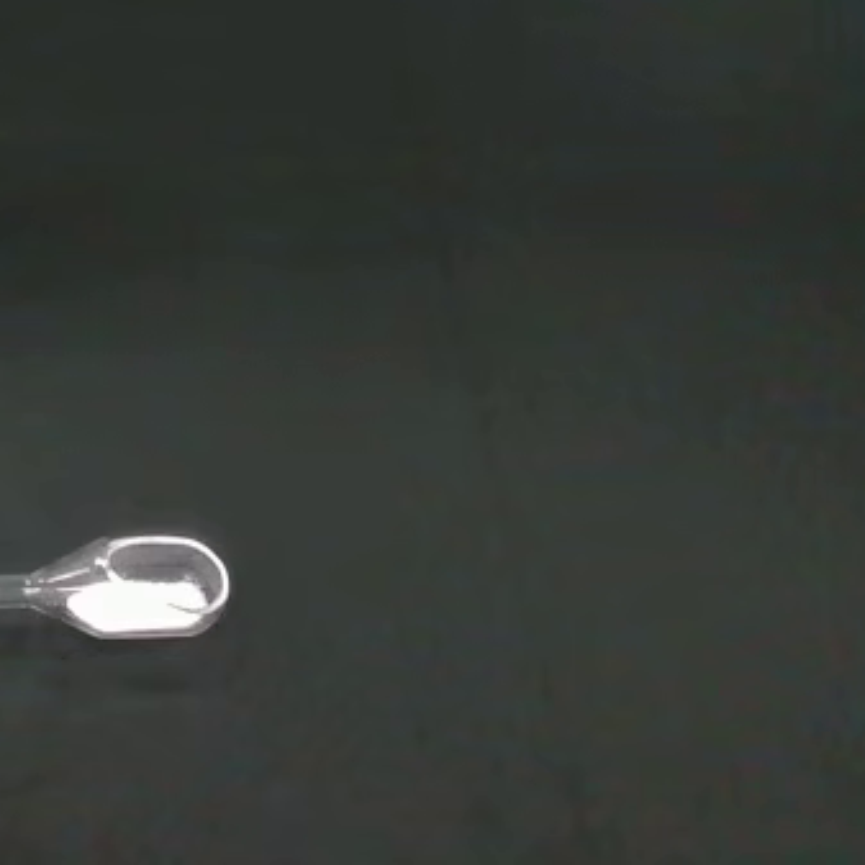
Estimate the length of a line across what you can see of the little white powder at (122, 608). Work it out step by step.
Physical size ≈ 4.9 cm
Opposite edges: (68, 608), (204, 608)
Size in pixels = 204 − 68 = 136 px
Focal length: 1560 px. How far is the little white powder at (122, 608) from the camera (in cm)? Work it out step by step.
Distance = focal length × physical size / size in pixels = 1560 × 4.9 / 136 = 56.2 cm
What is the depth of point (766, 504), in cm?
61.7
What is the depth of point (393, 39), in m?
0.846
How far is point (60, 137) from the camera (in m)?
0.774
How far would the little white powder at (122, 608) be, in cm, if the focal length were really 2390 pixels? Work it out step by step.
Distance = focal length × physical size / size in pixels = 2390 × 4.9 / 136 = 86.1 cm
